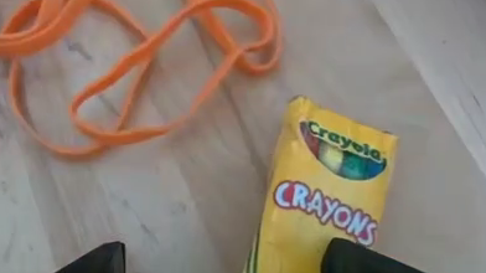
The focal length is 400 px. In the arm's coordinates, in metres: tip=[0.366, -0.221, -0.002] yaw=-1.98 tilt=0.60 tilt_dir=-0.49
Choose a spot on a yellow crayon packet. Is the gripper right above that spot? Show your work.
Yellow crayon packet: at (318, 216)
Going straight down, the gripper lands at: (226, 254)
Offset right in the image ≈ 0.022 m
Offset up in the image ≈ 0.009 m
Image right, in the arm's axes = (cos(yaw), sin(yaw)) = (cos(-1.98), sin(-1.98)) = (-0.398, -0.917)
Image up, in the arm's axes = (-sin(yaw), cos(yaw)) = (0.917, -0.398)
Move = offset right × image right + offset up × image up = 0.022 × (-0.398, -0.917) + 0.009 × (0.917, -0.398) = (-0.001, -0.024) m
Target = tip + move = (0.366, -0.221) + (-0.001, -0.024) = (0.365, -0.245) m
Distance to move = √((-0.001)² + (-0.024)²) = 0.024 m
Lined up (within 0.02 m)? 0.024 ≥ 0.02, so no
